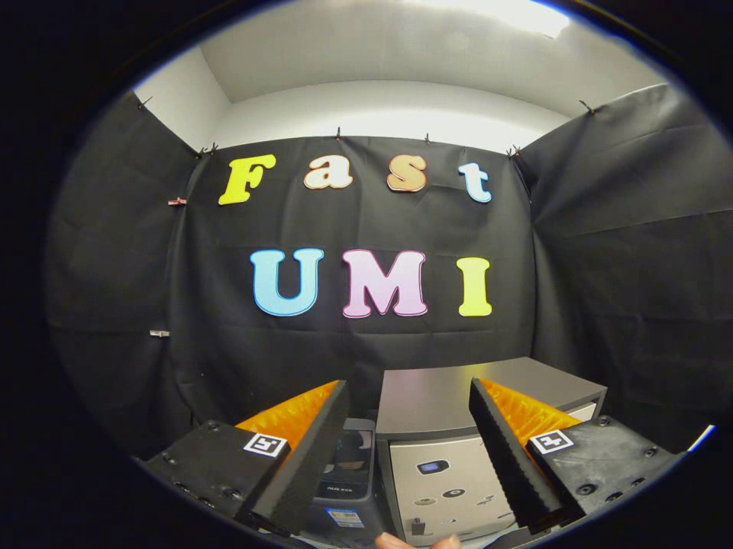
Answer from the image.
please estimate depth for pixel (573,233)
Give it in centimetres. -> The depth is 77.3 cm.
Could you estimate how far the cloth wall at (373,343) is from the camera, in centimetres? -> The camera is 96.6 cm from the cloth wall at (373,343).
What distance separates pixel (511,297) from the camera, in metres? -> 0.985 m, roughly.
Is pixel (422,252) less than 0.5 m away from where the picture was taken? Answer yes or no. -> no
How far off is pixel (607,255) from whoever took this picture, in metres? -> Roughly 0.599 m.
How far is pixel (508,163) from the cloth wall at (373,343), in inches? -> I get 53.4 in.
